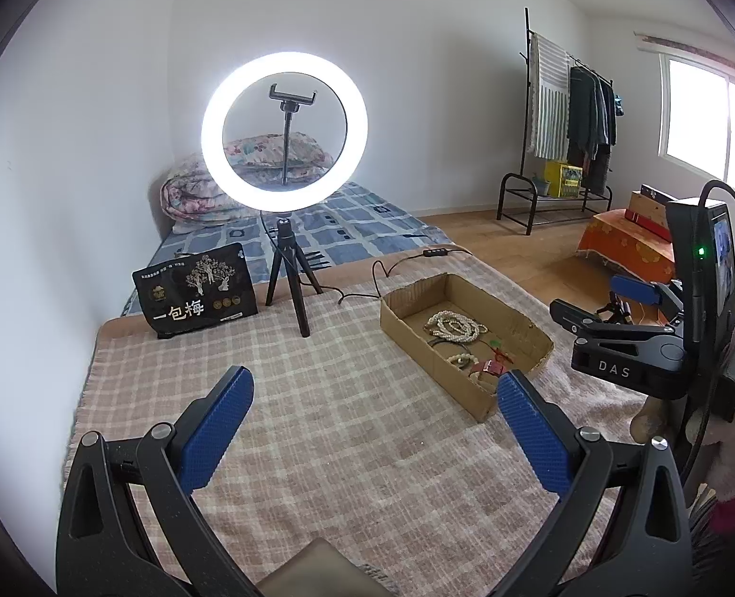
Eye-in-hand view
please estimate depth for the point at column 342, row 209
1.17 metres.
How far is it from the point at column 342, row 209 over to the point at column 603, row 209?
2.95 metres.
whats closer to the camera the point at column 603, row 209 or the point at column 537, row 267
The point at column 537, row 267.
distance camera the point at column 448, row 309
0.55 metres.
depth check: the point at column 507, row 391 vs the point at column 473, row 131, which is farther
The point at column 473, row 131.
